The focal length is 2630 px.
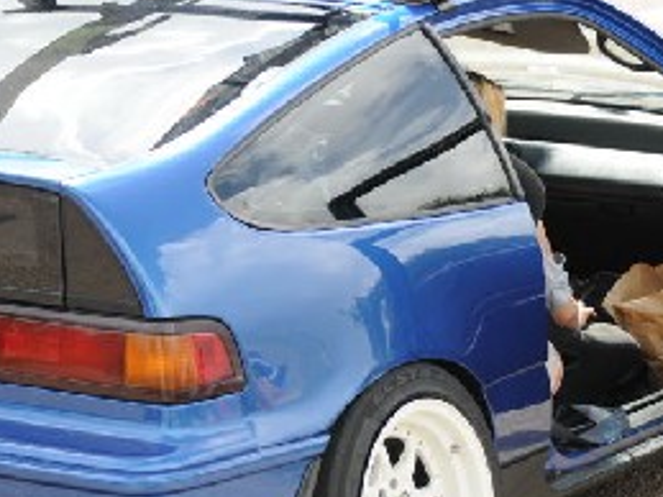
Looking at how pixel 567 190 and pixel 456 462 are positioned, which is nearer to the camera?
pixel 456 462

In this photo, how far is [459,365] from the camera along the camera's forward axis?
5463 millimetres

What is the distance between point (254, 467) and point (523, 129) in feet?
8.55

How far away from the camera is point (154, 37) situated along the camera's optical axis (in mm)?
5625

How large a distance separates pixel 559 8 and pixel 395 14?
1.97 ft

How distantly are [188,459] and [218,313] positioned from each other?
0.96 ft

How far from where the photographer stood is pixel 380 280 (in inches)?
207

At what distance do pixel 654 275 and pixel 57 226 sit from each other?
246 centimetres

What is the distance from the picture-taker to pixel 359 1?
576 cm

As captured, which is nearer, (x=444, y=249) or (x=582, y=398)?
(x=444, y=249)

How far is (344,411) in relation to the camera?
16.8ft

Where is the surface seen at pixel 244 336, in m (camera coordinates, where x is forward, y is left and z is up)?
(4.93, 0.16, -0.17)

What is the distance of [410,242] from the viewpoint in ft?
17.7

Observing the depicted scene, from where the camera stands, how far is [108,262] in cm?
484

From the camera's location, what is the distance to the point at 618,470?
6075 millimetres

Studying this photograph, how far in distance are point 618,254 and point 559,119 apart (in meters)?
0.43

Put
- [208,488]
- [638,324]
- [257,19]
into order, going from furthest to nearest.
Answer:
[638,324], [257,19], [208,488]

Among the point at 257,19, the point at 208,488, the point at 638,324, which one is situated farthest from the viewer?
the point at 638,324

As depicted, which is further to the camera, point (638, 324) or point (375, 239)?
point (638, 324)

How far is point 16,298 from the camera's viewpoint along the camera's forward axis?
491cm

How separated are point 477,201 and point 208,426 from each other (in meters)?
1.06

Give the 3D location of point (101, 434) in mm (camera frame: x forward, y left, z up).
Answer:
(4812, 424, -341)

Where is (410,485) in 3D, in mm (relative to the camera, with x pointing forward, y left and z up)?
(5372, -163, -485)
